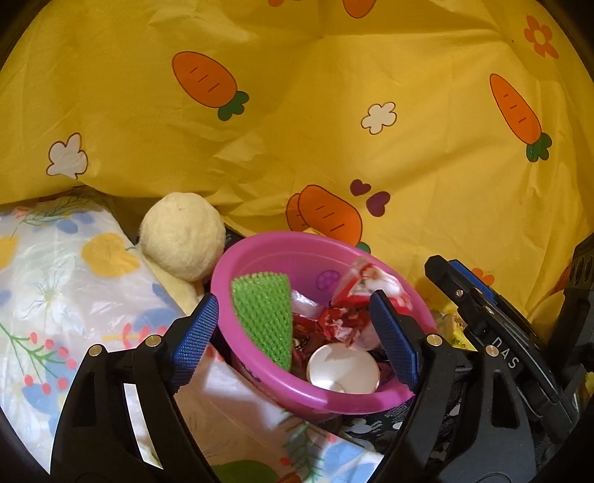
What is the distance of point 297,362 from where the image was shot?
0.20 metres

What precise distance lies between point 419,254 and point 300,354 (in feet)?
0.95

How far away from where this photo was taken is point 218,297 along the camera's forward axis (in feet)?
0.54

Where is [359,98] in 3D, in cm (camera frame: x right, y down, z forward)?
(11.7, -24.7, 33.7)

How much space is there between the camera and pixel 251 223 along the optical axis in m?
0.50

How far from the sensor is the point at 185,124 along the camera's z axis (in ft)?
1.07

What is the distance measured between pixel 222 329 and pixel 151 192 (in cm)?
29.3

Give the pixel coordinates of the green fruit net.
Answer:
[266, 316]

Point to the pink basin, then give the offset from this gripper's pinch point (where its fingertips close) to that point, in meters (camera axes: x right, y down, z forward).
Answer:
(260, 256), offset (-0.039, -0.011, 0.134)

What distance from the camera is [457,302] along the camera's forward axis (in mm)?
114

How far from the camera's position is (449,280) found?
126 mm

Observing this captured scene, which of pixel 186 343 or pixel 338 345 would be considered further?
pixel 338 345

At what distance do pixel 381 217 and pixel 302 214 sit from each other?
150 mm

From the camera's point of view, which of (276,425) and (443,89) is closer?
(276,425)

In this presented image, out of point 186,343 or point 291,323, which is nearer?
point 186,343

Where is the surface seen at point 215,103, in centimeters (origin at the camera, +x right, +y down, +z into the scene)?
(-13.9, -23.5, 33.1)

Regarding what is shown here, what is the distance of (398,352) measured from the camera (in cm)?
7.6

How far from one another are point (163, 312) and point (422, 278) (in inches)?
16.50

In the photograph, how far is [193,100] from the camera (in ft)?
1.01
